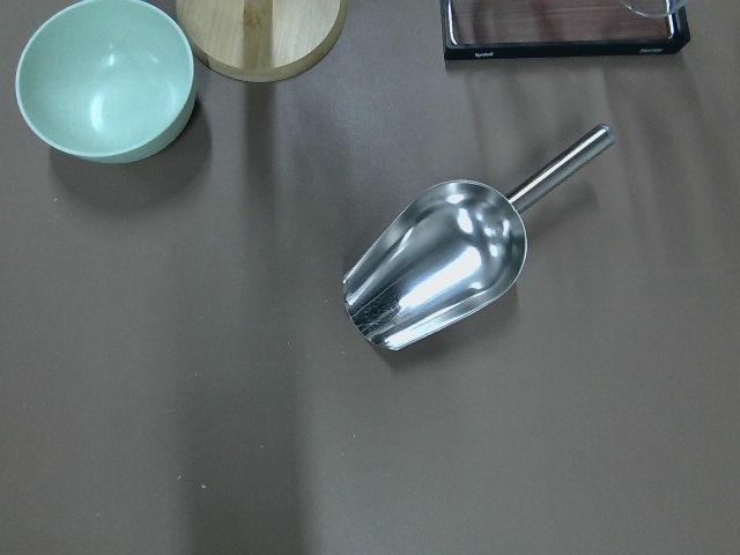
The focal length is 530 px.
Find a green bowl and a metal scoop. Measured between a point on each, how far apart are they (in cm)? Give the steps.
Green bowl: at (106, 74), depth ≈ 45.2 cm
Metal scoop: at (451, 254), depth ≈ 41.7 cm
Gap in the image plane ≈ 32.5 cm
Depth gap = 45.2 − 41.7 = 3.5 cm
Total distance = √(gap in the image plane² + depth gap²) = √(32.5² + 3.5²) = 32.7 cm
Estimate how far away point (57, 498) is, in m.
0.397
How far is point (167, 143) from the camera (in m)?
0.426
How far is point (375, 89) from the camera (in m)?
0.467
